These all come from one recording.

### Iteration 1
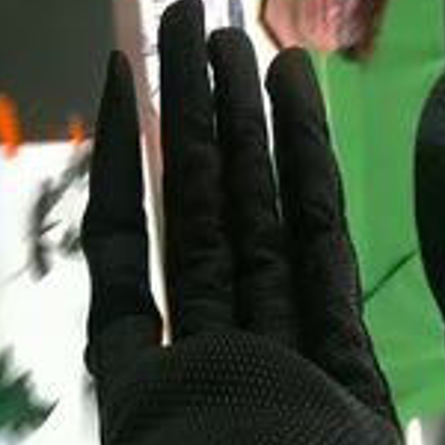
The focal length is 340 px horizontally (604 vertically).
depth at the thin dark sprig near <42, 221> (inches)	8.5
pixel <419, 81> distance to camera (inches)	50.8
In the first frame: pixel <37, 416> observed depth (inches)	7.8

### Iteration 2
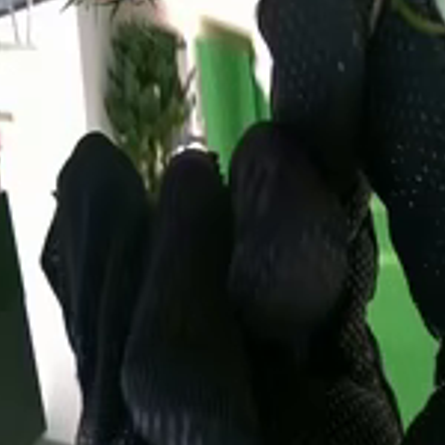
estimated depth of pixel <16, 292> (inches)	29.9
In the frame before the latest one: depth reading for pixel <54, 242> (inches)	8.9
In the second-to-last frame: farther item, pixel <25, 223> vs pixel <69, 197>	pixel <69, 197>
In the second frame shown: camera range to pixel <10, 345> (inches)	29.3
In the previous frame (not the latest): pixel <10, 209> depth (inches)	7.4
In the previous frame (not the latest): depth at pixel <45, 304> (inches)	8.3
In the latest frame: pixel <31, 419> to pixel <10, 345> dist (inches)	4.2
